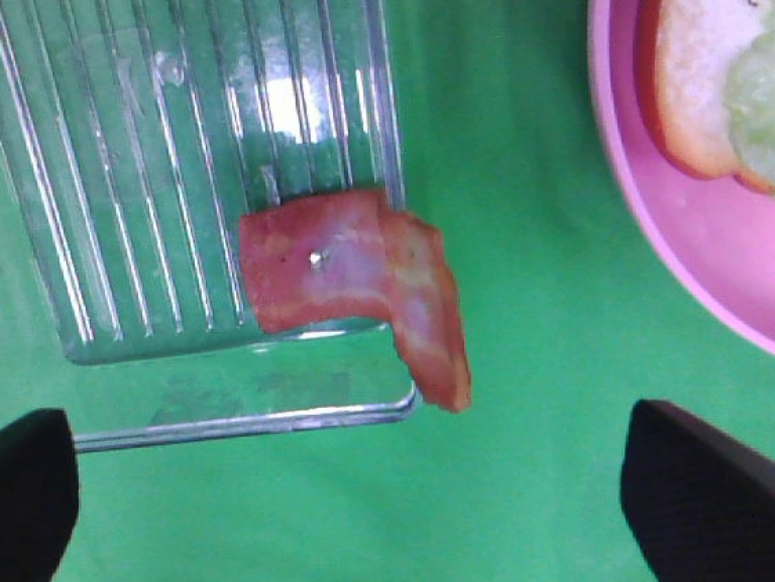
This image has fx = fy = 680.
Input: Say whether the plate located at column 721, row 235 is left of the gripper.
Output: no
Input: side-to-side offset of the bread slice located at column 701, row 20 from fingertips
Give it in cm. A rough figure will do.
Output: 9 cm right, approximately.
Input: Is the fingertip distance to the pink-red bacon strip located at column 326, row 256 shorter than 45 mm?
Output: no
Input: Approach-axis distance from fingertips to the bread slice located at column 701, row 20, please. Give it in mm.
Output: Approximately 87 mm.
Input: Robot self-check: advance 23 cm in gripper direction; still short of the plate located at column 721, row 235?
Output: no
